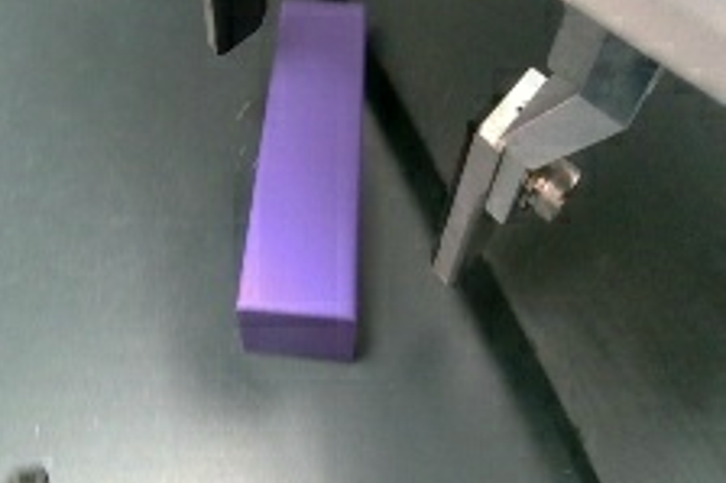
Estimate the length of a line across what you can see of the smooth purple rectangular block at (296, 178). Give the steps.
Real size ≈ 3.0 cm
Endpoints: (258, 177), (358, 181)
Size in pixels = √((358 − 258)² + (181 − 177)²) = 100 px
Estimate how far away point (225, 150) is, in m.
0.186
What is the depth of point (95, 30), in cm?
21.7
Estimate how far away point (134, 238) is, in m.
0.169
